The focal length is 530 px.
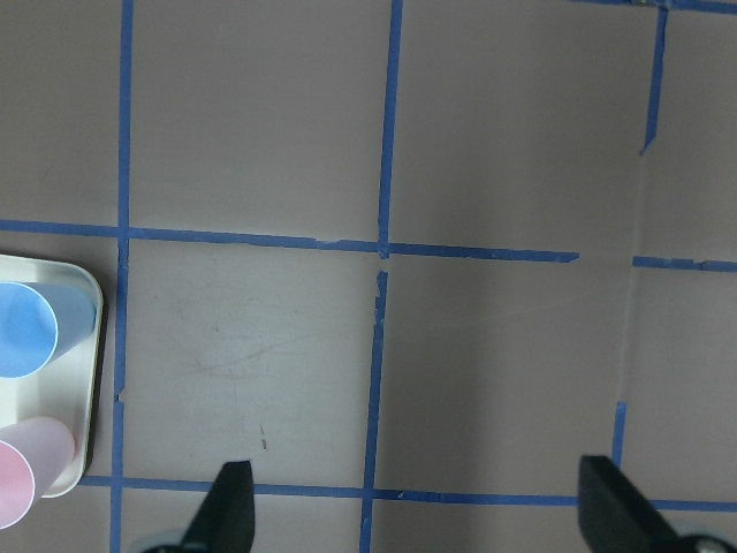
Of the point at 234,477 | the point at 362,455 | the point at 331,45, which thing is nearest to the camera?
the point at 234,477

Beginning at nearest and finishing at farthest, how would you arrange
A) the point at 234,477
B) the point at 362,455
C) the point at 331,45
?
the point at 234,477 < the point at 331,45 < the point at 362,455

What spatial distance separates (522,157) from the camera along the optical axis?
49.8 cm

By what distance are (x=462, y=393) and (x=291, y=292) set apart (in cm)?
19.0

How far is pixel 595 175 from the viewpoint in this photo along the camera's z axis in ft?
1.644

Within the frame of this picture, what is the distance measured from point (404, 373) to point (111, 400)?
0.280m

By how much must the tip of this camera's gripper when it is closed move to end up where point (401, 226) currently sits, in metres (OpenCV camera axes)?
(0.015, -0.106, 0.339)

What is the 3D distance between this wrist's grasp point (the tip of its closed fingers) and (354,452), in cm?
37.5

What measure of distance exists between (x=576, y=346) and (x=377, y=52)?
333mm

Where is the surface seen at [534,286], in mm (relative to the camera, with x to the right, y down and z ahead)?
(155, 7, 508)

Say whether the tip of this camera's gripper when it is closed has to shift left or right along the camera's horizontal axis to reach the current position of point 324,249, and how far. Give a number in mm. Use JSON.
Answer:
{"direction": "left", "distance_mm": 57}

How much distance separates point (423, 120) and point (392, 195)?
74mm

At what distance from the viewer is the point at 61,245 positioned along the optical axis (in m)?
0.492

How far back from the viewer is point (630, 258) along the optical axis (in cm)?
50.9

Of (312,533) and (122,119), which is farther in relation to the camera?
(312,533)

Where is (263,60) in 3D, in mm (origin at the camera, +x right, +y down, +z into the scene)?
(-98, -197, 483)

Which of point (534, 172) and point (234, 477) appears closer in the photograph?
point (234, 477)

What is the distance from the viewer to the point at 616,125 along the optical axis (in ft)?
1.633

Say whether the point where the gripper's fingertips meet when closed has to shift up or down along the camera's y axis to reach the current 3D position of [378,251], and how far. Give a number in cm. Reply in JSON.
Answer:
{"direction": "up", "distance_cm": 8.3}

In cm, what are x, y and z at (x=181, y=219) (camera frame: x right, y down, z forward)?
(-17.6, -5.5, 49.4)

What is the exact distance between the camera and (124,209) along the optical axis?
49.1 centimetres

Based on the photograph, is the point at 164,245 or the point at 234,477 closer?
the point at 234,477

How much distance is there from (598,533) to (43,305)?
19.71 inches

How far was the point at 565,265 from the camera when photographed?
1.666 feet

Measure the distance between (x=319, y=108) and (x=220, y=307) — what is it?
0.673ft

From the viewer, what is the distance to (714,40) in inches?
19.43

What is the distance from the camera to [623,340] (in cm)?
51.6
